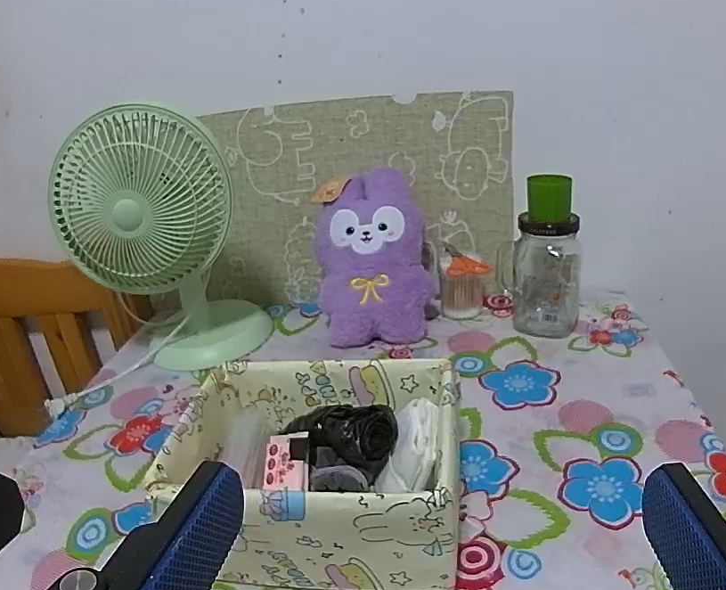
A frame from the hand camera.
Q1. Can you see whether the surface at (x=41, y=386) or the surface at (x=113, y=315) is farther from the camera?
A1. Between the surface at (x=41, y=386) and the surface at (x=113, y=315), the object deeper in the scene is the surface at (x=41, y=386).

Q2. Find the depth of the surface at (x=245, y=577). Measure in inches.
A2. From where the picture was taken, the surface at (x=245, y=577) is about 13.2in away.

Q3. Depth reading at the surface at (x=607, y=309)? Measure in inches.
A3. The surface at (x=607, y=309) sits 26.5in from the camera.

Q4. The surface at (x=522, y=547) or the surface at (x=394, y=362): which one is farther away from the camera?
A4. Of the surface at (x=522, y=547) and the surface at (x=394, y=362), the one farther from the camera is the surface at (x=394, y=362).

Q5. Give the depth of the surface at (x=44, y=536) relative to the camera. Measure in inches.
A5. The photo places the surface at (x=44, y=536) at a depth of 15.7in.

